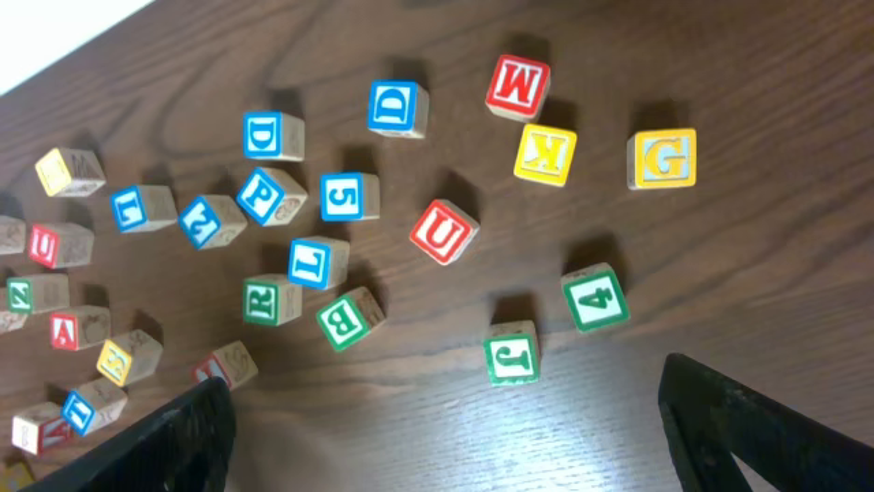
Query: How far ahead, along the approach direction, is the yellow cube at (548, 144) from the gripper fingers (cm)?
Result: 18.0 cm
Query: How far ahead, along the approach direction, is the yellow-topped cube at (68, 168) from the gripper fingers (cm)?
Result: 27.4 cm
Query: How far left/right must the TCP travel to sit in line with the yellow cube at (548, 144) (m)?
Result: 0.064 m right
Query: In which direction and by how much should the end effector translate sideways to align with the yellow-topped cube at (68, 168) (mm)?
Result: 296 mm left
